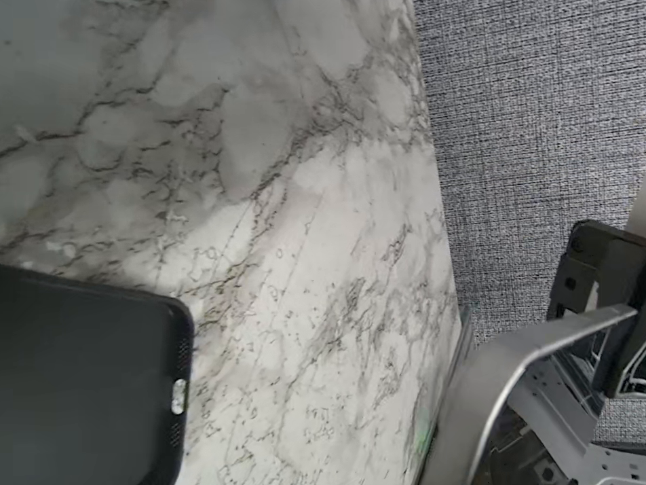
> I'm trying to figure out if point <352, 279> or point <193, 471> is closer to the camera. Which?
point <193, 471>
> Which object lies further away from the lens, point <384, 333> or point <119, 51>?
point <384, 333>
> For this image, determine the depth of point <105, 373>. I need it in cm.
about 18.8 centimeters
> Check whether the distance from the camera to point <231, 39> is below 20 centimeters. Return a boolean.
false
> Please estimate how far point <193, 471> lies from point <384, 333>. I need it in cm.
about 22.4 centimeters
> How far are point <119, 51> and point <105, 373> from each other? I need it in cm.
about 11.5 centimeters
